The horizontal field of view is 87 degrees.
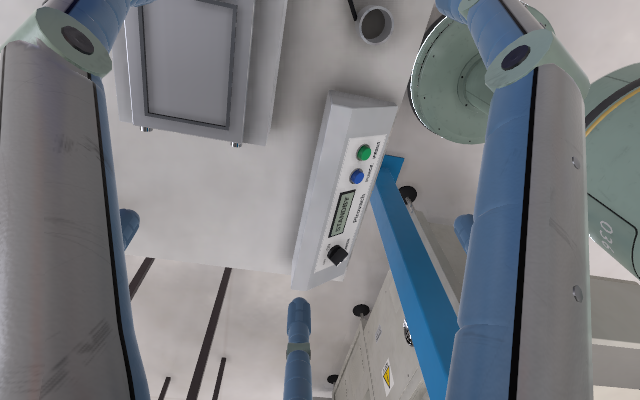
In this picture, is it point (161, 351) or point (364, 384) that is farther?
point (161, 351)

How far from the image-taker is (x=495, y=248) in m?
0.047

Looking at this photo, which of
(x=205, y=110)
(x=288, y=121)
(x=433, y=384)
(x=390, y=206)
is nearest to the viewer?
(x=205, y=110)

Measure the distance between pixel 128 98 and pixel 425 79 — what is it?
2.839ft

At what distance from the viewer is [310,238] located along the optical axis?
1.893 feet

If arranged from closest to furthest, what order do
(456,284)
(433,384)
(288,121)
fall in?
1. (288,121)
2. (433,384)
3. (456,284)

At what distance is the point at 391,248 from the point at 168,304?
1.435m

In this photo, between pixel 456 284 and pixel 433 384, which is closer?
pixel 433 384

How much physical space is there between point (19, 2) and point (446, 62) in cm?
97.4

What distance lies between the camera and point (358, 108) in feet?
1.541

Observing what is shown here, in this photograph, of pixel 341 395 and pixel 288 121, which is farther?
pixel 341 395

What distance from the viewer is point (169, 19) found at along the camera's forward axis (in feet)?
1.229

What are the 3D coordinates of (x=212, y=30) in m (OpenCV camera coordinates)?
(-0.121, -0.191, 0.382)

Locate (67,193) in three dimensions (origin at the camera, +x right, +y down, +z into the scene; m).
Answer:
(-0.034, -0.001, 0.045)

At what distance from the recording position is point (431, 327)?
758 mm

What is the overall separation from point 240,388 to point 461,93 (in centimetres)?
232.5

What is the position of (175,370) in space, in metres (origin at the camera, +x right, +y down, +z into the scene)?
(-0.951, 1.122, 2.225)

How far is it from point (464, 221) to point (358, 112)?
31.9cm

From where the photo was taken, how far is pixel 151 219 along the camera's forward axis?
0.642 meters

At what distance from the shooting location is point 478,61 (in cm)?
99.9

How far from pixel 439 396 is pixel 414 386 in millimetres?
571

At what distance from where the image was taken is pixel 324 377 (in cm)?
232.3

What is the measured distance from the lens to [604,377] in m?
0.752
